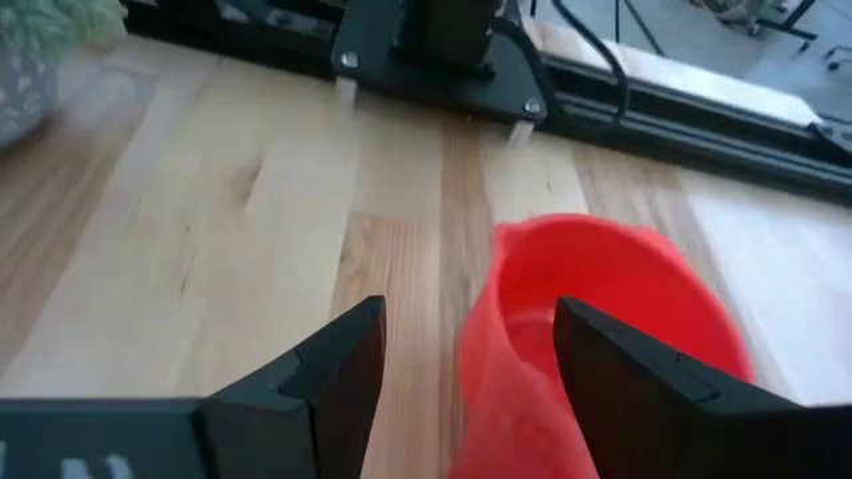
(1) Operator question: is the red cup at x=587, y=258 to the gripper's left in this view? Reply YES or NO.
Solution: NO
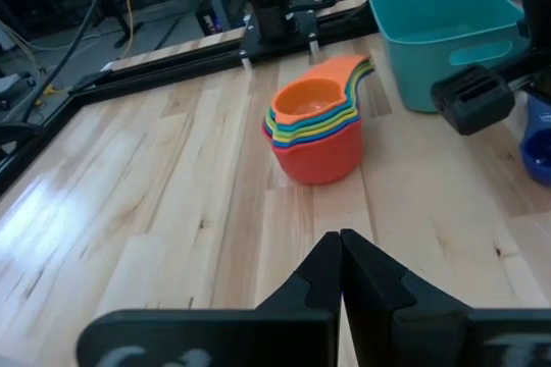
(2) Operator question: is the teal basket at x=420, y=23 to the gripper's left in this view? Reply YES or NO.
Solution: NO
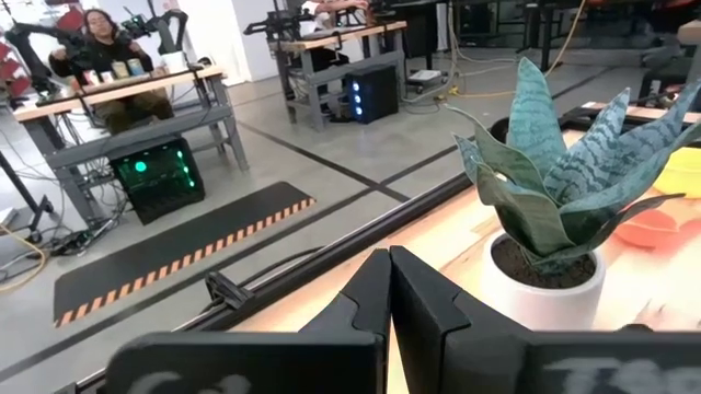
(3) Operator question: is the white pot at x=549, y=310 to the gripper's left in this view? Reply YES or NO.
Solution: NO
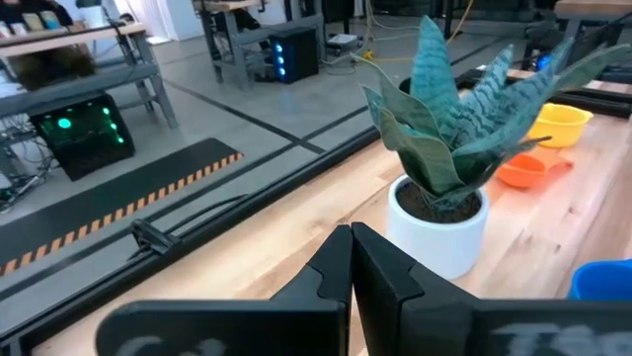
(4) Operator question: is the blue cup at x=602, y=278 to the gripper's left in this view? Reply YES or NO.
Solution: NO
